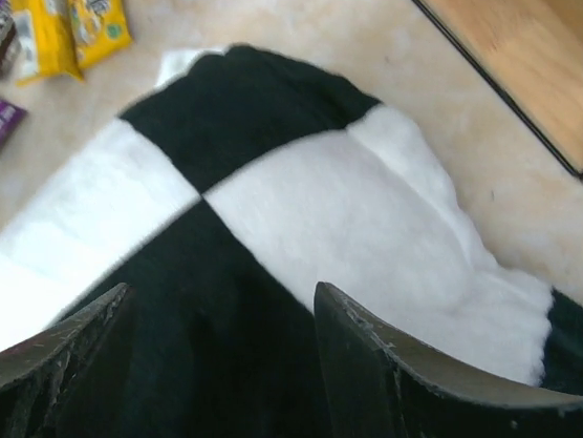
does the spot at pixel [2, 51] sit closer to the lens than the spot at pixel [192, 337] does
Return JSON. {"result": false}
does the spot at pixel [12, 99] sit closer to the lens than the spot at pixel [344, 405] does
Return JSON. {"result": false}
does the spot at pixel [79, 41] sit closer to the lens than the spot at pixel [155, 205] does
Return JSON. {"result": false}
how far is the spot at pixel [12, 99] from the spot at pixel [192, 337] in real life
I need it in inches. Return JSON. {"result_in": 16.0}
Based on this photo, what's the distance between the spot at pixel [79, 41] and the spot at pixel [344, 405]? I need it in inches. Return JSON. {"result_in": 17.1}
What's the range from the camera to the spot at pixel [287, 278]? I need it in inches. Return JSON. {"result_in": 7.4}
